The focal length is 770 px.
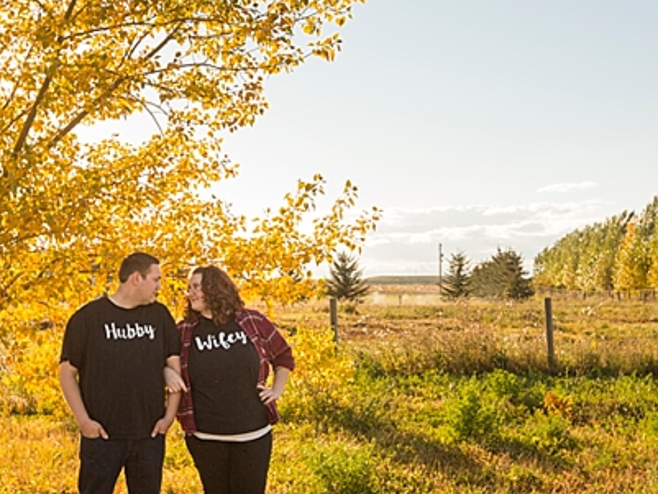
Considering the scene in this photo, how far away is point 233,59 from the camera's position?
19.9ft

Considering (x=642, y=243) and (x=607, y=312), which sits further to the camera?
(x=642, y=243)

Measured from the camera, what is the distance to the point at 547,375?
1398 centimetres

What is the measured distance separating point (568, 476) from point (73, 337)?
5093mm

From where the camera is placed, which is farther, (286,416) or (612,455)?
(286,416)

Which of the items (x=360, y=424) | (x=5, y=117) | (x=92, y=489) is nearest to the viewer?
(x=92, y=489)

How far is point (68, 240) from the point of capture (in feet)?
17.2

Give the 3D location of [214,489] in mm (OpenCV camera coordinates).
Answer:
(-705, 1485, 4670)

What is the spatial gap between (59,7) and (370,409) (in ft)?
21.4

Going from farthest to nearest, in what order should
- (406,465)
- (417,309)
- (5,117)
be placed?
1. (417,309)
2. (406,465)
3. (5,117)

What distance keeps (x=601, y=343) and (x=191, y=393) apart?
12.2 metres

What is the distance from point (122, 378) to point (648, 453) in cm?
620

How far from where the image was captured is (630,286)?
2628 inches

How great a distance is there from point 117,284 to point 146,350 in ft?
1.90

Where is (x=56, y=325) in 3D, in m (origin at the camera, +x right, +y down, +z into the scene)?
(-2.19, 0.63, 6.05)

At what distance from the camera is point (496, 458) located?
8127mm

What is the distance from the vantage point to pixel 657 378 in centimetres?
1386

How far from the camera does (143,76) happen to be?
5.78 metres

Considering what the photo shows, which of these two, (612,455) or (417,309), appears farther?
(417,309)

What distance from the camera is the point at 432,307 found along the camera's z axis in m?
32.6

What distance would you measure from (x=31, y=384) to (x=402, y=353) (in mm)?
9274

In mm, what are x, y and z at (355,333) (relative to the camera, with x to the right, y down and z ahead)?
(718, 2464, 21865)

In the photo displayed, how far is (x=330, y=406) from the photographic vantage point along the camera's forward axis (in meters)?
10.6
